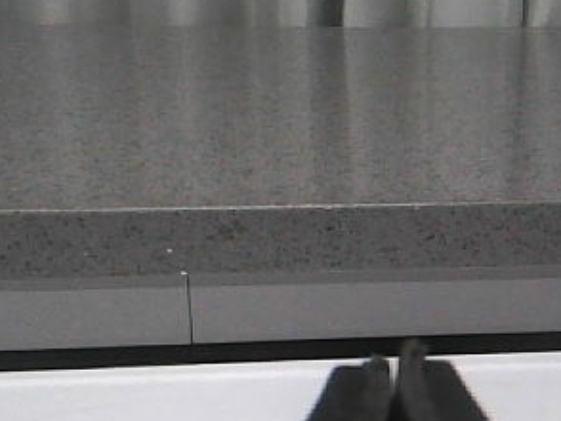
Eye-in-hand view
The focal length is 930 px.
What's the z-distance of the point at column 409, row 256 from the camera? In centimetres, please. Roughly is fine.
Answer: The distance between the lens and the point at column 409, row 256 is 52 cm.
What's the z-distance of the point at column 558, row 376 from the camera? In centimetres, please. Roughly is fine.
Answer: The distance between the lens and the point at column 558, row 376 is 51 cm.
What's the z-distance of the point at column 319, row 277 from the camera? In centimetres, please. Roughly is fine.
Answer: The distance between the lens and the point at column 319, row 277 is 53 cm.
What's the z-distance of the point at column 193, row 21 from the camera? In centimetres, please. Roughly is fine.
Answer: The distance between the lens and the point at column 193, row 21 is 114 cm.
